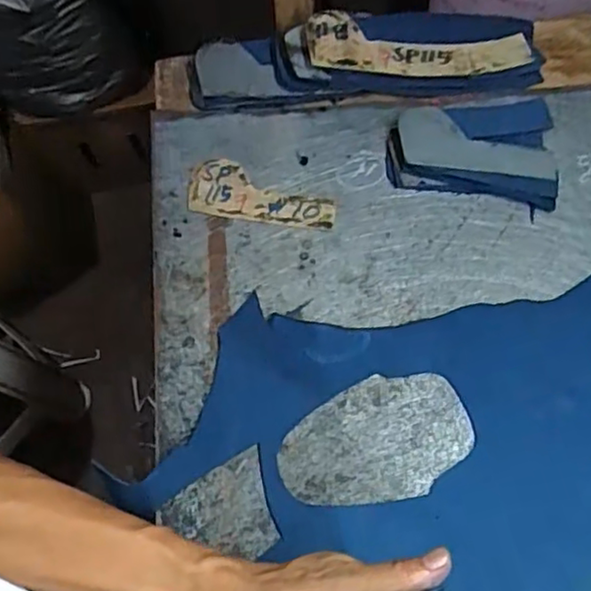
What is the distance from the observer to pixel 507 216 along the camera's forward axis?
564 millimetres

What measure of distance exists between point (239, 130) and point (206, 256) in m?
0.134

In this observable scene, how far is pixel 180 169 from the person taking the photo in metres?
0.587

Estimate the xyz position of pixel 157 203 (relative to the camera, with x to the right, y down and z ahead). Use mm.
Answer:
(-121, -81, 576)

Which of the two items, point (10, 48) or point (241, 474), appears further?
point (10, 48)

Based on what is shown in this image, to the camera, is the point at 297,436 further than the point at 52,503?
Yes

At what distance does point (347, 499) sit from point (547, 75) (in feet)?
1.442

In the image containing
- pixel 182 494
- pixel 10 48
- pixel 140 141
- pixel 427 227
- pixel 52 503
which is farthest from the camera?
pixel 140 141

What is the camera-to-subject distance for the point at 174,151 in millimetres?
599

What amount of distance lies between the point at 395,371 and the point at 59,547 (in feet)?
0.905

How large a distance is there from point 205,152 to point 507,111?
0.917ft

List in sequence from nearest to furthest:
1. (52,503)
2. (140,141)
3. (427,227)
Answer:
1. (52,503)
2. (427,227)
3. (140,141)

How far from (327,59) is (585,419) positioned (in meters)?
0.375

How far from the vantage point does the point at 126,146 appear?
1.611 metres

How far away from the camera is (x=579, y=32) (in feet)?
2.109

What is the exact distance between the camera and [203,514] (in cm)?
46.0

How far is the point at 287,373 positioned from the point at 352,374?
0.167ft

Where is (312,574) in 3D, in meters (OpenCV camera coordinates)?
(0.009, 0.146, 0.331)

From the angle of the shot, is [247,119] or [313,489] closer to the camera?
[313,489]

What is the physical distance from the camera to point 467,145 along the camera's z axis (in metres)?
0.576

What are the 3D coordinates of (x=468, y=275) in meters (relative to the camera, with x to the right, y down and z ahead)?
(0.145, -0.017, 0.541)

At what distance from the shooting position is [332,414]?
491 millimetres

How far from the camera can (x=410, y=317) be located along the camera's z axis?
525 mm
